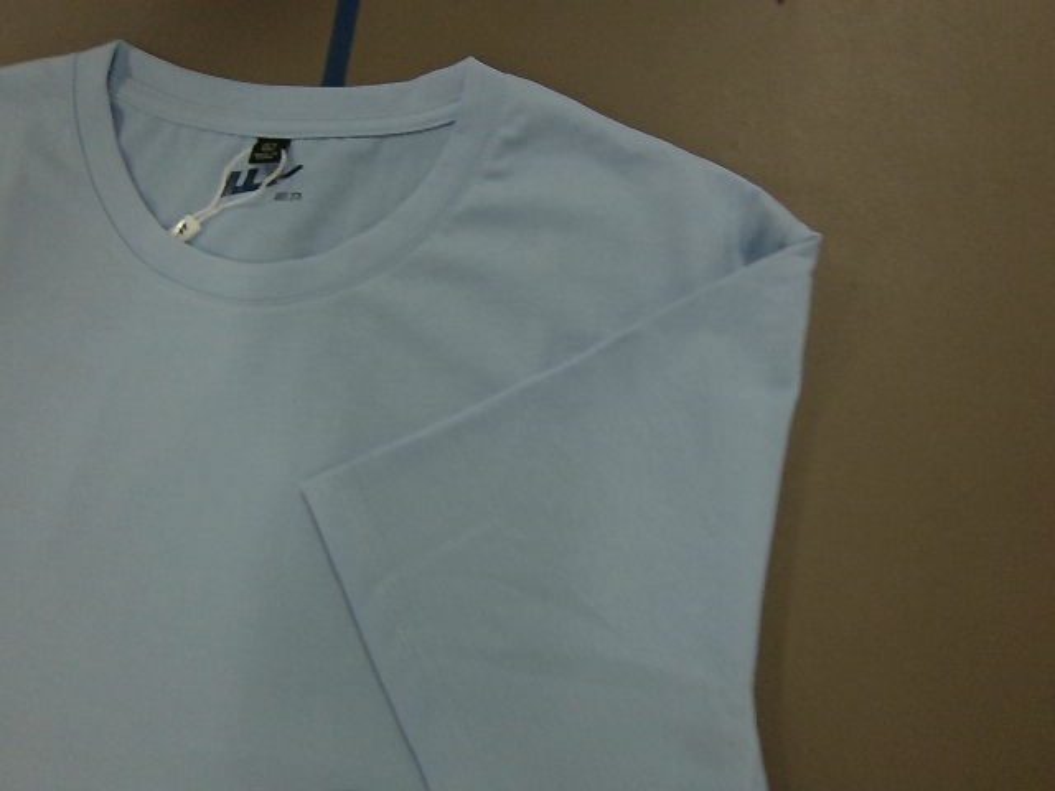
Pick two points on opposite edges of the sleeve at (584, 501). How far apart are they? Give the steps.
True size ≈ 18.4 cm
Edge pixels: (305, 501), (775, 501)
Size in pixels = 775 - 305 = 470 px
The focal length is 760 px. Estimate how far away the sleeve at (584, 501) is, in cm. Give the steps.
Distance from the camera = focal length × true size / size in pixels = 760 × 18.4 / 470 = 29.8 cm
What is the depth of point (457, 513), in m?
0.299
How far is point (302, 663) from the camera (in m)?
0.295
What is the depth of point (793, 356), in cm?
29.7
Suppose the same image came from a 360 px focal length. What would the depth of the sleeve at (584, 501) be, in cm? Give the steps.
Distance from the camera = focal length × true size / size in pixels = 360 × 18.4 / 470 = 14.1 cm
